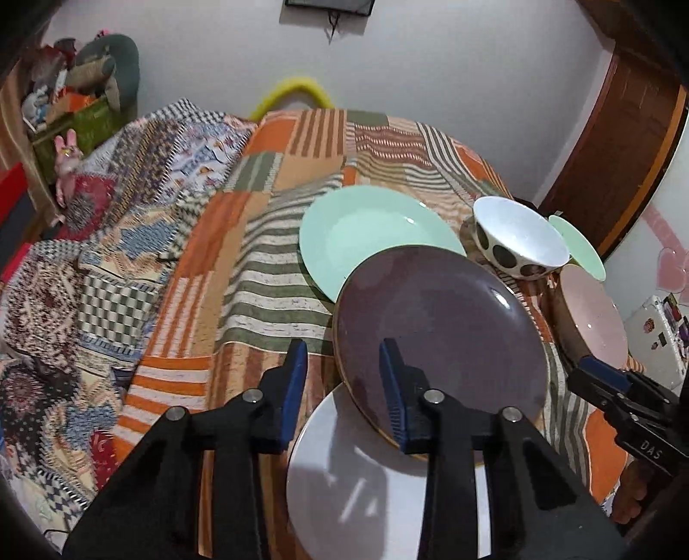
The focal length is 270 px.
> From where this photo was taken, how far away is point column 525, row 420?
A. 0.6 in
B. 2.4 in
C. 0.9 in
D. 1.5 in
B
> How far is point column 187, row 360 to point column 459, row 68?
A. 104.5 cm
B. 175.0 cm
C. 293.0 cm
B
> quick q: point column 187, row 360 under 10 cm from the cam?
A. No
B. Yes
A
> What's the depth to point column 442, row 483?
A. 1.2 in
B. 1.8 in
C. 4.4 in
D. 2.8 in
B
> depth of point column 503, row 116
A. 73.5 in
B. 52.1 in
B
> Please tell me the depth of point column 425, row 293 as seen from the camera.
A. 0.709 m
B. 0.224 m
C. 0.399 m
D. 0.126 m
B
